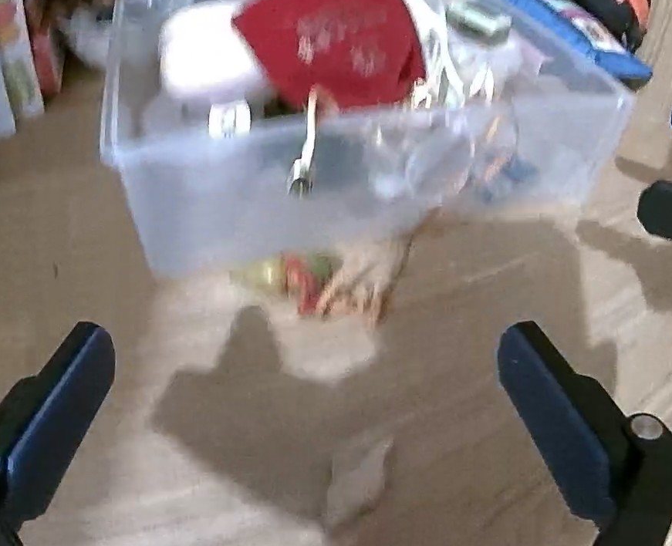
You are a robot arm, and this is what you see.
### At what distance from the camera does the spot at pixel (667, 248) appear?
25.4 cm

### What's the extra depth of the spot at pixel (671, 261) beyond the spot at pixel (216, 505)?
10.4 cm

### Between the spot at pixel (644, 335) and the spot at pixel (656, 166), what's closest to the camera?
the spot at pixel (644, 335)

